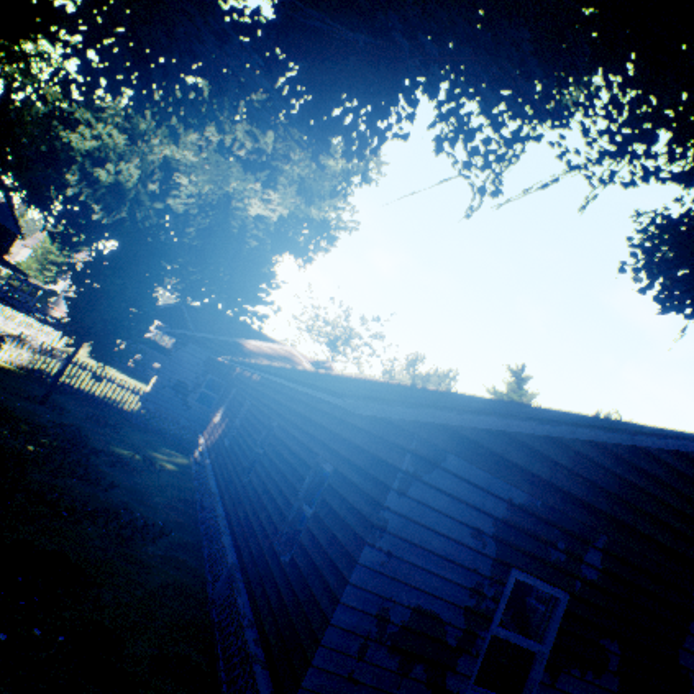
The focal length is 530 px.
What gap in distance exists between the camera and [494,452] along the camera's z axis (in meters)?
7.02

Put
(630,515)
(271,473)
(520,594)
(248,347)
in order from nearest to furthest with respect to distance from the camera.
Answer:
(630,515), (271,473), (520,594), (248,347)

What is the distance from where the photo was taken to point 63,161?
38.3m

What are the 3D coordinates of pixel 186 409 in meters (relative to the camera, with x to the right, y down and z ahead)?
(-7.83, 2.94, 27.03)

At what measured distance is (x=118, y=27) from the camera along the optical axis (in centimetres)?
646

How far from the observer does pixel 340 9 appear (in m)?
7.63

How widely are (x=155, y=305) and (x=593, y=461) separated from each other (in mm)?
18218

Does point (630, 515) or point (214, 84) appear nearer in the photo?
point (214, 84)

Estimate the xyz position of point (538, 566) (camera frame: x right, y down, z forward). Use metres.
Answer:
(2.62, 2.94, 7.24)

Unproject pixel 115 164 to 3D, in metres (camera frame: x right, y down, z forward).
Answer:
(-16.84, -13.48, 38.72)

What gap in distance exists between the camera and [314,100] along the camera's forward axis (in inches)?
310

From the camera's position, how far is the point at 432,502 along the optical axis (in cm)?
676

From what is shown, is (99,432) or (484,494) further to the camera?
(99,432)

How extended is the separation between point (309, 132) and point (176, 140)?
4791 millimetres

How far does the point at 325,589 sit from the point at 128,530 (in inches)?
303

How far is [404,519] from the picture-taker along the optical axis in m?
6.64

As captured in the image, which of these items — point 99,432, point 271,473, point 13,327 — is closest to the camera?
point 271,473

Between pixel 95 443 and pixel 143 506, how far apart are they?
5.12 m

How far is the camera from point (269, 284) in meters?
43.4

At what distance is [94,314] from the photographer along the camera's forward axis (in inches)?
768

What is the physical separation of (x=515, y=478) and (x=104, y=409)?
23249mm

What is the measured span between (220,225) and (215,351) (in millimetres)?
13500

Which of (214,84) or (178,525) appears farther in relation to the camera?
(178,525)
